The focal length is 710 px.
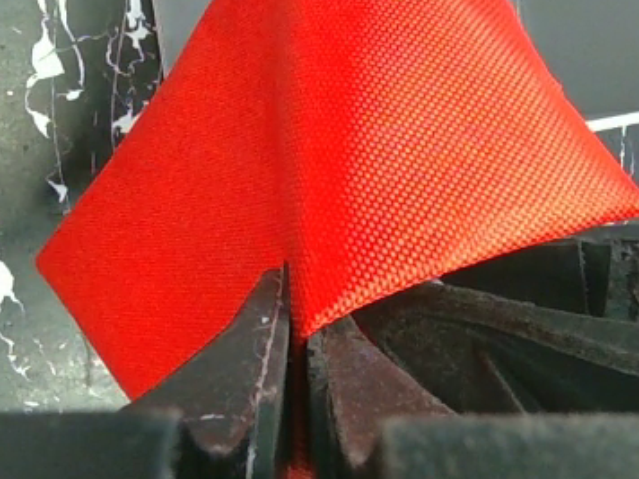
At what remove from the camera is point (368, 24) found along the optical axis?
5.51 inches

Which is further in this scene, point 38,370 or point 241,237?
point 38,370

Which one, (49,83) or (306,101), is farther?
(49,83)

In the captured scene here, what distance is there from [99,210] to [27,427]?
6.52 inches

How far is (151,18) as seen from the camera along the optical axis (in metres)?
0.35

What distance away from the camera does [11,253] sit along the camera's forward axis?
0.33 meters

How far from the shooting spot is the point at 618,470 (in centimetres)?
3.3

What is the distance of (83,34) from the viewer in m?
0.33

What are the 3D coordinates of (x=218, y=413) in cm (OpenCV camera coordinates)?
(-1.1, 1.9, 7.8)

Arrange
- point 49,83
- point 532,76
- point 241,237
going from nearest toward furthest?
1. point 532,76
2. point 241,237
3. point 49,83

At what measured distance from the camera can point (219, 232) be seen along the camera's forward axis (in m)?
0.16

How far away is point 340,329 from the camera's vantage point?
110 mm

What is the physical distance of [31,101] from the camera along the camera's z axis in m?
0.33

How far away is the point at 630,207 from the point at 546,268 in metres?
0.07

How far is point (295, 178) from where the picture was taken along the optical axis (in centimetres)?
13.9

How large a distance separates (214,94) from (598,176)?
0.09m

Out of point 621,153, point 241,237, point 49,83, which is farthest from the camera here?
point 621,153

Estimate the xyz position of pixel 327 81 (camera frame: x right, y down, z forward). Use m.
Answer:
(0.002, -0.031, 0.138)

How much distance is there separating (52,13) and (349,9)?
235 mm

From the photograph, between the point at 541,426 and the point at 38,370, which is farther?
the point at 38,370

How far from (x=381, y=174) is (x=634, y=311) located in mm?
96

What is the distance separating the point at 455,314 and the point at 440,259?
0.04 metres

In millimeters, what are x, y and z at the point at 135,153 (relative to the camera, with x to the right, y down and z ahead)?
(-49, -23, 185)
